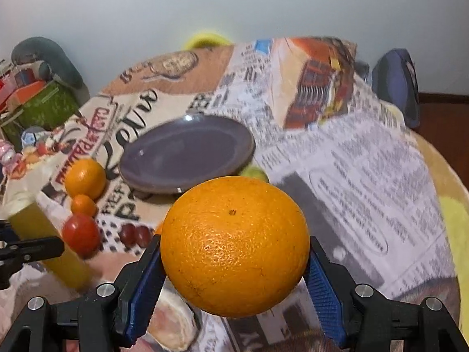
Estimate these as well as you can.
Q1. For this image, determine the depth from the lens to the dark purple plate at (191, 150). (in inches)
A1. 14.3 in

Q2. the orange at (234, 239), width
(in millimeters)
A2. 57 mm

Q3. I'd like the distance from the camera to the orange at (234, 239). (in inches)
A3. 3.2 in

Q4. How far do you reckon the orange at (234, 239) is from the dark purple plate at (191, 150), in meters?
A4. 0.292 m

